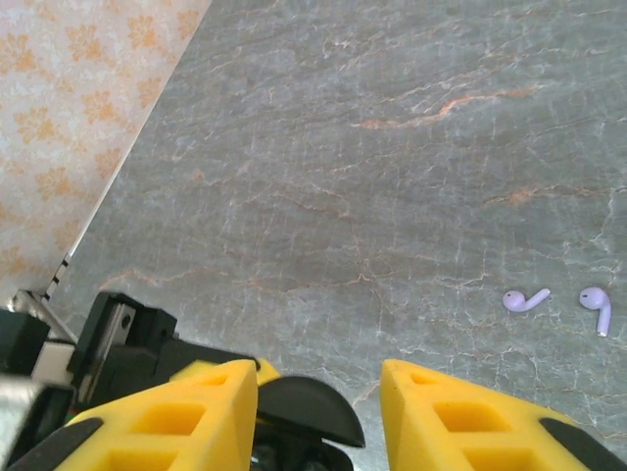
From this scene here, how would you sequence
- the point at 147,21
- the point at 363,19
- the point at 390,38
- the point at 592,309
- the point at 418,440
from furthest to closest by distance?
the point at 147,21 > the point at 363,19 > the point at 390,38 > the point at 592,309 > the point at 418,440

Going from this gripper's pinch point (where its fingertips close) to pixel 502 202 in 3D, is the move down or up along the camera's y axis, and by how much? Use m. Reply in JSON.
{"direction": "up", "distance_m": 0.060}

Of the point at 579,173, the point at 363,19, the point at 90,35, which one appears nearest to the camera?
the point at 579,173

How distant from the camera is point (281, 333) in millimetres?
379

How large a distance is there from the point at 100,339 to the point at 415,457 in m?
0.14

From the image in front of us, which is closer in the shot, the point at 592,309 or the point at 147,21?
the point at 592,309

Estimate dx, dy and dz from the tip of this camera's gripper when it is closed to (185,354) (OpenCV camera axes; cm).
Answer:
(-5.3, 1.3, 5.8)

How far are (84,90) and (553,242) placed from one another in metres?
0.67

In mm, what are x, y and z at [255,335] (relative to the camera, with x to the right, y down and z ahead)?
(-64, 105, 393)

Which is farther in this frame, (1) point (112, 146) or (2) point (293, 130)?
(1) point (112, 146)

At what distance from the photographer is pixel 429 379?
0.259 ft

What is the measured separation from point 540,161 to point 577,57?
0.333ft

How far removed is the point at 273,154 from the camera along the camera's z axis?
456 millimetres

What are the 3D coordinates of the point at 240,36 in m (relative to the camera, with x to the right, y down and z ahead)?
(-0.112, -0.285, 0.556)

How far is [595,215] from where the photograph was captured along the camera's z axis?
288 millimetres

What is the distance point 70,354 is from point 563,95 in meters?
0.39

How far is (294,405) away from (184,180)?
0.44 metres

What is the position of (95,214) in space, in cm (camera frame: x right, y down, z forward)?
(-34.3, -2.8, 58.8)

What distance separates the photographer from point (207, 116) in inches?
21.05

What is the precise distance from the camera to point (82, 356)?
151 mm

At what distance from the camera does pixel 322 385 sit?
0.14 meters

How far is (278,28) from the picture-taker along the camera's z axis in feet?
1.71

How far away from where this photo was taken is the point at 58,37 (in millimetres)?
545

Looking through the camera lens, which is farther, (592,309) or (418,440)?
(592,309)

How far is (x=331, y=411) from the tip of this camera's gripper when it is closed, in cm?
4.7

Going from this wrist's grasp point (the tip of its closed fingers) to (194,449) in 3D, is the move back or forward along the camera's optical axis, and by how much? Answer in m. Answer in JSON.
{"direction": "back", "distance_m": 0.038}

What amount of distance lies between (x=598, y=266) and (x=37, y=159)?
28.06 inches
